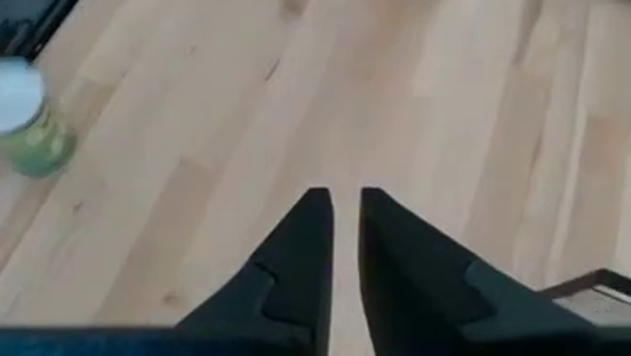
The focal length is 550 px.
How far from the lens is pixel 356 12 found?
0.619 meters

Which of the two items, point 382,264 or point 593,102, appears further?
point 593,102

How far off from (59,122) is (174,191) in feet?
0.399

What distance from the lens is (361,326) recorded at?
49.7cm

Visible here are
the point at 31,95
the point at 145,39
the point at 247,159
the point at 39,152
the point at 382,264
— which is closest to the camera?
the point at 382,264

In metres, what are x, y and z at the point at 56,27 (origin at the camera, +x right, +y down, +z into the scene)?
(-0.283, -0.163, 0.572)

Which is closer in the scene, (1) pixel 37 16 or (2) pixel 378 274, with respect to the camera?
(2) pixel 378 274

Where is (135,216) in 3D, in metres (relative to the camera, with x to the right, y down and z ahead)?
(-0.168, 0.035, 0.508)

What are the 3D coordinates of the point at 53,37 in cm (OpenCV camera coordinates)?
(-28.3, -15.1, 56.7)

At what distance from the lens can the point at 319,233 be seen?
0.085 metres

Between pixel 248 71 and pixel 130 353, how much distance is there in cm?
55.9

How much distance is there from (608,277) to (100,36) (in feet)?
1.693

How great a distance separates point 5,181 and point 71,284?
12.2cm

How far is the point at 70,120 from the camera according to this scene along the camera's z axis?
1.755 feet

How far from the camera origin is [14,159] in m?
0.478

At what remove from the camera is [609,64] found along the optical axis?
24.80 inches

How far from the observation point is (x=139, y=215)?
1.671 ft

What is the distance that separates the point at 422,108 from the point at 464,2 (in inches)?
6.32

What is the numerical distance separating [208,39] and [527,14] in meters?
0.377

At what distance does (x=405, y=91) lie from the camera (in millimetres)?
588

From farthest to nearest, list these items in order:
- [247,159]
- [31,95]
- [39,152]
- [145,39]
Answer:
[145,39] > [247,159] > [39,152] > [31,95]

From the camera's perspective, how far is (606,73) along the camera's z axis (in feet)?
2.048

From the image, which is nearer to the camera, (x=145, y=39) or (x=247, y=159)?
(x=247, y=159)
